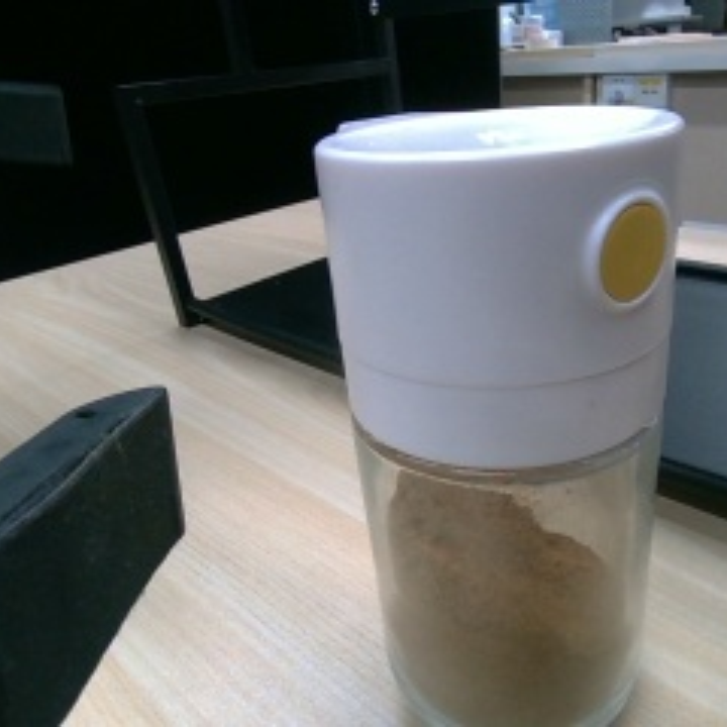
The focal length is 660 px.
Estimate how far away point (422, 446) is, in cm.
12.1
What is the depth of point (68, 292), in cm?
52.6
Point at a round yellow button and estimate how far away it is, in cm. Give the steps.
Location: (631, 262)
Edges: (633, 204), (633, 298)
Size in the image = 298 − 204 = 94 px
Physical size ≈ 1.5 cm
Depth = focal length × physical size / size in the image = 660 × 1.5 / 94 = 10.5 cm
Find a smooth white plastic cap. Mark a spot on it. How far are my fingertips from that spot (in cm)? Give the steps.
Where the fingertips would meet: pixel (484, 401), depth ≈ 11.2 cm
Smooth white plastic cap: pixel (501, 225), depth ≈ 9.9 cm
Ahead = object depth − fingertip depth = 9.9 − 11.2 = -1.3 cm
Right of the fingertips ≈ 0.2 cm
Down from the fingertips ≈ -2.7 cm
Straight-line distance = √(ahead² + right² + down²) = √((-1.3)² + 0.2² + (-2.7)²) = 3.0 cm
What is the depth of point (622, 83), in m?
1.64
